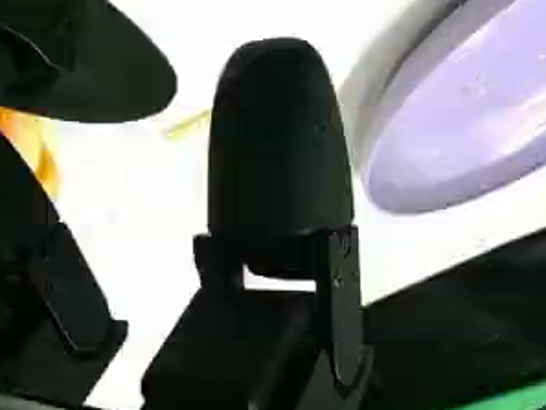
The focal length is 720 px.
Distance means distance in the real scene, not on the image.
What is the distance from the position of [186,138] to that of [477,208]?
0.303 meters

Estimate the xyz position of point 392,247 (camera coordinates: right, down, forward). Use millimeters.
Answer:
(88, 32, 532)

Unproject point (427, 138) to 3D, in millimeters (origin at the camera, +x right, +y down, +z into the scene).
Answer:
(82, -34, 390)

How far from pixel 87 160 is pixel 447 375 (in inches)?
30.34

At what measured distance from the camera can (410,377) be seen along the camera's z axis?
3.085 ft

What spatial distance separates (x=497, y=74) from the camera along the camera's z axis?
0.371 metres

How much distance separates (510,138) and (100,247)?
24.2 centimetres

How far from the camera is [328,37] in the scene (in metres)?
0.290

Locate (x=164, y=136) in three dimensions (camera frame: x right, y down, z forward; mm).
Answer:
(-44, -27, 295)

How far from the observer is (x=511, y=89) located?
39.0 cm

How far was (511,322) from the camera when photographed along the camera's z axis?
99.3 cm

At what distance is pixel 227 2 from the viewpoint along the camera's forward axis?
25.0 cm

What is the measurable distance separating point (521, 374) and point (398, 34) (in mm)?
775

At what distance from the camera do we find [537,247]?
1.047m

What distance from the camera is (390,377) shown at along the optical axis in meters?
0.937

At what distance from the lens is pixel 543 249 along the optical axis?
3.433ft
